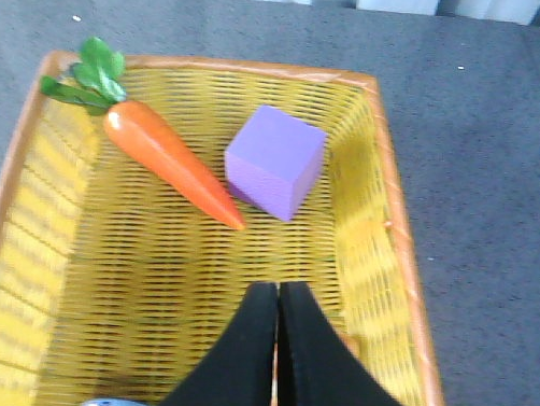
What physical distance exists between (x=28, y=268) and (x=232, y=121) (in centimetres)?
21.0

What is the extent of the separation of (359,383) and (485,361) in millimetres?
378

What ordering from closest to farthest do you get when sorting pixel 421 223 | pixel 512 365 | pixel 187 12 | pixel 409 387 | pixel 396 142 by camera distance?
pixel 409 387
pixel 512 365
pixel 421 223
pixel 396 142
pixel 187 12

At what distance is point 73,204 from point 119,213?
3.6 centimetres

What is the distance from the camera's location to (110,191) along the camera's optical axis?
0.45 meters

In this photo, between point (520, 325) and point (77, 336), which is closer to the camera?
point (77, 336)

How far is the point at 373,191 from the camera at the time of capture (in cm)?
42.0

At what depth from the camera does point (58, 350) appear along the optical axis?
0.38 metres

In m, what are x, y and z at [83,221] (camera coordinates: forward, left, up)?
(0.430, 0.150, -0.015)

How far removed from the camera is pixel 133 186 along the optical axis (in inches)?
17.80

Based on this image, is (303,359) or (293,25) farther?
(293,25)

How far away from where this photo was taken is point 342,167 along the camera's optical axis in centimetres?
46.7

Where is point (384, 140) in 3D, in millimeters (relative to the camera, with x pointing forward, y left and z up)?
(431, -94, 51)

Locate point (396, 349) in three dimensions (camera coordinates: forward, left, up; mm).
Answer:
(351, -83, -96)

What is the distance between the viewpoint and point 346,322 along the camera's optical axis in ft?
1.32

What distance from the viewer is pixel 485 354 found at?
410mm

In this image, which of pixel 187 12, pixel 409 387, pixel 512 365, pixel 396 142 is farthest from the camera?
pixel 187 12

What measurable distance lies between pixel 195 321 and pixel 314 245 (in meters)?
0.12

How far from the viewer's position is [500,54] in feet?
1.98

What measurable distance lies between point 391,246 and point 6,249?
263 millimetres

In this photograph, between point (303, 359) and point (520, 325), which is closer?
point (303, 359)

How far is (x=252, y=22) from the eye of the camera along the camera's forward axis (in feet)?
1.95
